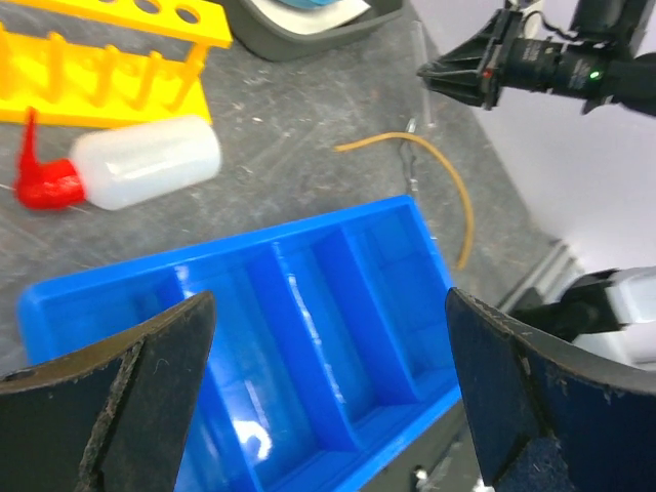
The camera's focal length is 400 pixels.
Query: Which vertical edge of the frame is the closest one to the bottle seen at (x=121, y=168), left or right?
Result: left
Query: A stop to keep the bottle seen at (x=121, y=168) from being shoved away by the gripper should go on which side of the bottle seen at (x=121, y=168), right or left, in the camera's view?
Result: left
